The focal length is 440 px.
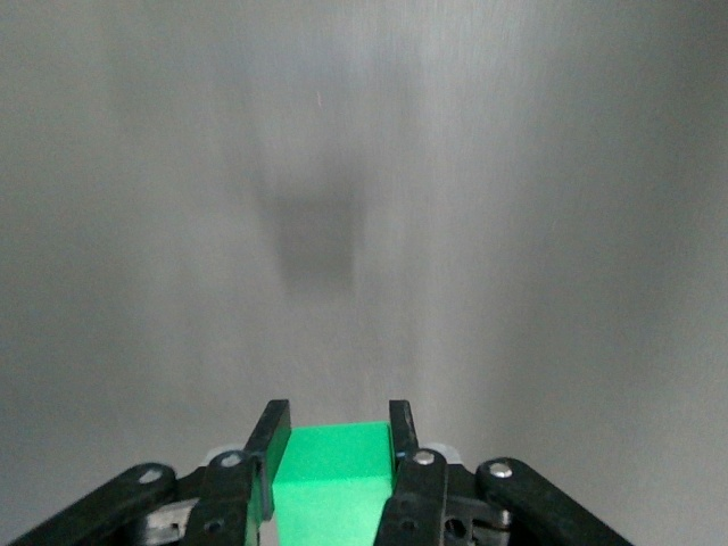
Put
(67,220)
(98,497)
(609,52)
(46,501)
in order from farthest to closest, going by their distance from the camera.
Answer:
(46,501) → (67,220) → (609,52) → (98,497)

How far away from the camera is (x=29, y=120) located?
21.5cm

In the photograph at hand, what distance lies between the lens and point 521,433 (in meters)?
0.266

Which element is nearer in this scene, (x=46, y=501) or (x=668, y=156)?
(x=668, y=156)

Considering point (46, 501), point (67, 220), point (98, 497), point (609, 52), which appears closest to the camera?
point (98, 497)

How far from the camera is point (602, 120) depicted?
0.706 feet

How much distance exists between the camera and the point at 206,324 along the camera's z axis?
24.6cm

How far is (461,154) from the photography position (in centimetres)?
22.0

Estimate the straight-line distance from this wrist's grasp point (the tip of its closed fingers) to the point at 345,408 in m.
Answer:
0.098

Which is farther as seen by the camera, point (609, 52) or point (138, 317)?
point (138, 317)

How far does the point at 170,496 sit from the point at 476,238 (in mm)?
179

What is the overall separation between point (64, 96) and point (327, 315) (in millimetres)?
169

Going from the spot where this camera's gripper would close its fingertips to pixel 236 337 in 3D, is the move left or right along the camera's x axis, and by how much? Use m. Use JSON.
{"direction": "left", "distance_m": 0.064}

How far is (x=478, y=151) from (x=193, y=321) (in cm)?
17.7

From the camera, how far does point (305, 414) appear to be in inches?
10.33

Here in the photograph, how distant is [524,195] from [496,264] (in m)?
0.039

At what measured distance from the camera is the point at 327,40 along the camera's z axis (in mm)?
206

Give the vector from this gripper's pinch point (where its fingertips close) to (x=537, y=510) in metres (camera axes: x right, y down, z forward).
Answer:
(0.047, -0.012, -0.070)

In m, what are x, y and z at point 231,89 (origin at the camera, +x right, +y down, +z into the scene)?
(-0.066, -0.091, 0.211)

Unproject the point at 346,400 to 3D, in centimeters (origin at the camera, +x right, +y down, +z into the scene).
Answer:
(-1.2, 7.2, 26.0)

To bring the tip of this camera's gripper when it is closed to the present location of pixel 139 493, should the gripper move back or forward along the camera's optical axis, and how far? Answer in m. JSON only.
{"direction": "back", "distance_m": 0.062}

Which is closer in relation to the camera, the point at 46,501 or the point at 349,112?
the point at 349,112

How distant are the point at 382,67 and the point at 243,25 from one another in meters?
0.067

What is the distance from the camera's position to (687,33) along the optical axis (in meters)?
0.205

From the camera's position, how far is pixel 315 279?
0.782 ft

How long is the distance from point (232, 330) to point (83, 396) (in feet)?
0.335

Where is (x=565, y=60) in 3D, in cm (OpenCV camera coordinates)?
(9.4, -10.3, 20.8)
